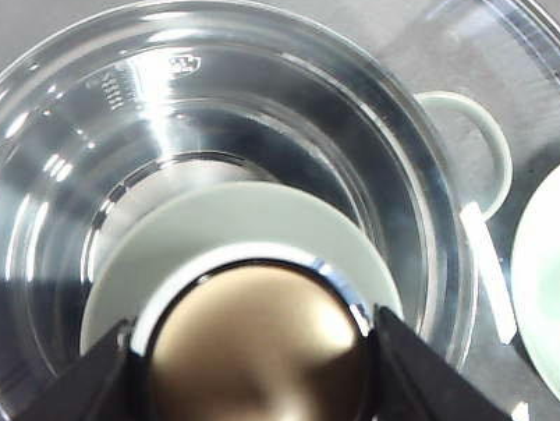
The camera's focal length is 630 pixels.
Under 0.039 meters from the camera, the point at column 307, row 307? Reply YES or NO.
NO
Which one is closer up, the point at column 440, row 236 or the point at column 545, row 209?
The point at column 440, row 236
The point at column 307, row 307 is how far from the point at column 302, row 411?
0.015 meters
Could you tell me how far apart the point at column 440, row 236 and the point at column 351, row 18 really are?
0.203 meters
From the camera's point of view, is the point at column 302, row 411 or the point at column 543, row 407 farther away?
The point at column 543, row 407
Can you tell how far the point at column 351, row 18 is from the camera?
0.443 meters
